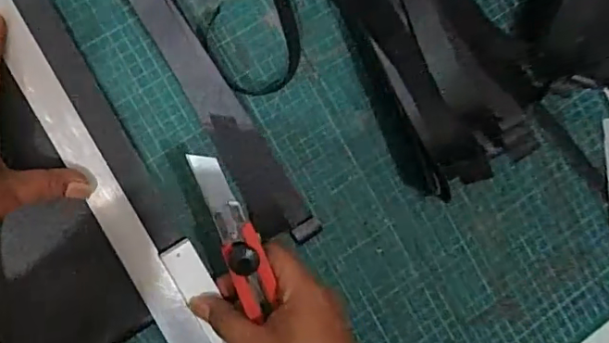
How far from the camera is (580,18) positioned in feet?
1.592

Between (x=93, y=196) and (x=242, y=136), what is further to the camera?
(x=242, y=136)

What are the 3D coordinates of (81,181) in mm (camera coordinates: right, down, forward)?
(-163, 8, 367)

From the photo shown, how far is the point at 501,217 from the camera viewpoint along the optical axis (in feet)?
1.682

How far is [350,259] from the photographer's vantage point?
464mm

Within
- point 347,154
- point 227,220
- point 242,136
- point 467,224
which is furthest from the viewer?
point 467,224

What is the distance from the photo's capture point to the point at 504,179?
1.663 ft

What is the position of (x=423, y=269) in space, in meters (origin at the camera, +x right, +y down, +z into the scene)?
(0.095, 0.081, 0.492)

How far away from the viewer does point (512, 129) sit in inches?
17.35

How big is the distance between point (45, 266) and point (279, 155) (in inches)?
7.80

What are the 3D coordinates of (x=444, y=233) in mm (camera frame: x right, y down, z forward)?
(114, 51, 497)

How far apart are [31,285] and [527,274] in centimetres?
41.9

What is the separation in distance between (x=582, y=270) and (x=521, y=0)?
9.71 inches

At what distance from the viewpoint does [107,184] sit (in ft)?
1.243

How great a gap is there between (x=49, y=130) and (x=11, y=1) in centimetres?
9.8

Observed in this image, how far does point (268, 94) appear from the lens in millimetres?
427

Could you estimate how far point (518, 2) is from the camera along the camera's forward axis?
50.4 cm

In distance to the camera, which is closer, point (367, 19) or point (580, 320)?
point (367, 19)

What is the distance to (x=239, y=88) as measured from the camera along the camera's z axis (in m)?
0.414

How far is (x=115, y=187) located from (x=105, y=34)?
0.116 m

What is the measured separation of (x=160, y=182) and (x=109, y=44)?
0.111m

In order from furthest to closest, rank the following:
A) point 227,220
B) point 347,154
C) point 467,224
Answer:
point 467,224 → point 347,154 → point 227,220

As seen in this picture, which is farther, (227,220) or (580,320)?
(580,320)
